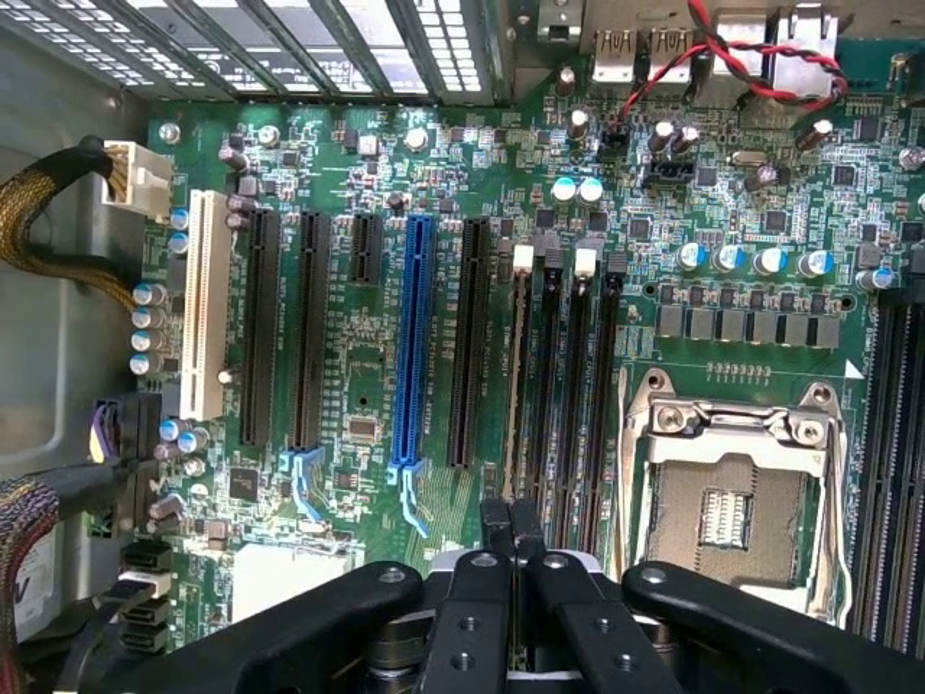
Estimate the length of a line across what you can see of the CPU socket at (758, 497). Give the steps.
Actual size ≈ 7.5 cm
Edges: (618, 486), (843, 504)
Apparent size = √((843 - 618)² + (504 - 486)²) = 226 px
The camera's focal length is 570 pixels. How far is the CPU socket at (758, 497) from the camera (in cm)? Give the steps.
Distance from the camera = focal length · actual size / apparent size = 570 · 7.5 / 226 = 18.9 cm
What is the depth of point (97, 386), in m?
0.217
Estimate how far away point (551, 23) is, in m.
0.178
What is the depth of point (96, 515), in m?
0.199
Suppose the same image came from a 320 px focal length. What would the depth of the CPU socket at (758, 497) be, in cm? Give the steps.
Distance from the camera = focal length · actual size / apparent size = 320 · 7.5 / 226 = 10.6 cm
